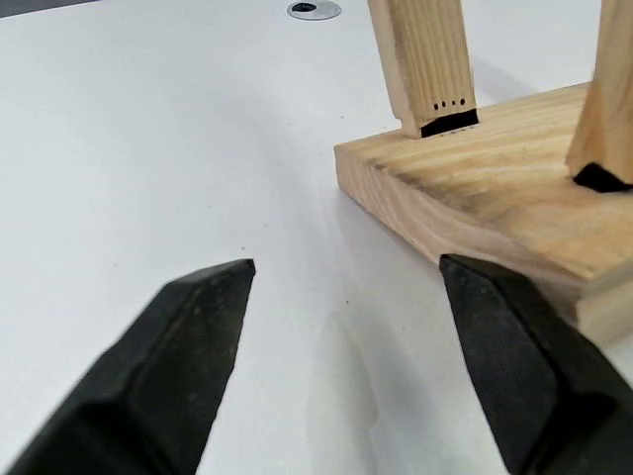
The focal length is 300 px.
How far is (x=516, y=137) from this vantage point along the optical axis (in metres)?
0.135

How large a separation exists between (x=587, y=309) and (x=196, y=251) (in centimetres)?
16.3

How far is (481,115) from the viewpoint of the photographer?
0.169 m

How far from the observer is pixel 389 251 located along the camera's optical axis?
0.545 feet

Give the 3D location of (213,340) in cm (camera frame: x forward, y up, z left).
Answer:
(7.2, -2.1, 2.7)

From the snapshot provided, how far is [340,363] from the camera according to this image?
0.433ft

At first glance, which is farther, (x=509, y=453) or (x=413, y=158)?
(x=413, y=158)

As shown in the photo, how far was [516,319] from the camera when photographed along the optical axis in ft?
0.197

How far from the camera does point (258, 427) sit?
0.388 feet

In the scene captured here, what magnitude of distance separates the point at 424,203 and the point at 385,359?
0.071m

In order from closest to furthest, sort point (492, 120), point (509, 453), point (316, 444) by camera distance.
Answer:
point (509, 453) → point (316, 444) → point (492, 120)

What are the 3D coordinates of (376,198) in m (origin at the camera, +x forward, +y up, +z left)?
(0.143, 0.027, -0.024)

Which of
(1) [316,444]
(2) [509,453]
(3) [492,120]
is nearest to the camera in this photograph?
(2) [509,453]

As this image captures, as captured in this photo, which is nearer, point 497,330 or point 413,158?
point 497,330

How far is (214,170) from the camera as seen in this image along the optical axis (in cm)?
19.9

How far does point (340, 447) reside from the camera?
0.115 m

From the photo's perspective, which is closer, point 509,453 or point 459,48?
point 509,453

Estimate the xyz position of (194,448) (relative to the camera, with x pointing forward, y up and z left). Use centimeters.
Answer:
(6.4, -4.2, 2.8)

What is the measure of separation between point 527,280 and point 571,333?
1.6 cm

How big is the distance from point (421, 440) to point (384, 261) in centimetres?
8.3

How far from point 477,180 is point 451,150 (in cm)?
3.1

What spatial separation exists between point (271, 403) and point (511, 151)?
142 mm

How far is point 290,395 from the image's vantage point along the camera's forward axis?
4.91 inches
